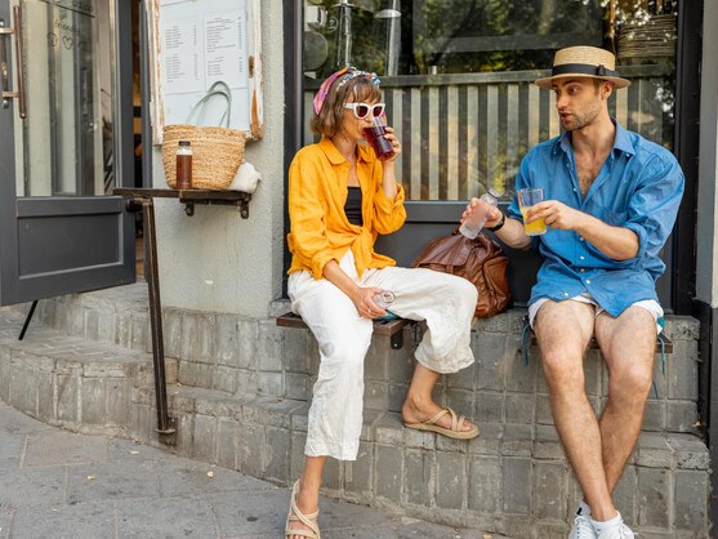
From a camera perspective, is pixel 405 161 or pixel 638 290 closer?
pixel 638 290

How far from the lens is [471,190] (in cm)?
413

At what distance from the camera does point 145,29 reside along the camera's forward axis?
4617 mm

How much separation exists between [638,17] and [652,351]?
1.68 m

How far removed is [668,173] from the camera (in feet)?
10.3

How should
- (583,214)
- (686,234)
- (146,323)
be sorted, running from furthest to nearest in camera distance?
(146,323) → (686,234) → (583,214)

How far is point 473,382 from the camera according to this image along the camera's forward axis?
11.9ft

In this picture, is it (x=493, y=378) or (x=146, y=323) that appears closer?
(x=493, y=378)

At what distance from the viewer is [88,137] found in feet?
17.3

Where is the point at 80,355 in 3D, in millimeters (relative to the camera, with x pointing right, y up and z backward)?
(-1460, -450, -4416)

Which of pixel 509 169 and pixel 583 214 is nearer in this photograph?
pixel 583 214

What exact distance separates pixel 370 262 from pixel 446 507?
3.45 feet

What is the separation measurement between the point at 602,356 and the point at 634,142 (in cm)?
82

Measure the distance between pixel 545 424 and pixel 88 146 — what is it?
10.9 ft

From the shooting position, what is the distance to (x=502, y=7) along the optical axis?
4.15m

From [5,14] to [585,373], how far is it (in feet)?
10.8

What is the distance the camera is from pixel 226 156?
3.68 m

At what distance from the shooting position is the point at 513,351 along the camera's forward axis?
358 cm

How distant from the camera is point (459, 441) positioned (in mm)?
3425

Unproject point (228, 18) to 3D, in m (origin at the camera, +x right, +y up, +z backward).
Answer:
(-0.61, 1.18, -3.99)

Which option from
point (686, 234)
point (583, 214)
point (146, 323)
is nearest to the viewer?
point (583, 214)

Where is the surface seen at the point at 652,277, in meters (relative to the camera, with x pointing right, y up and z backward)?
(1.14, -0.03, -3.31)

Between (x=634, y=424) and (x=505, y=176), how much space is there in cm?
152
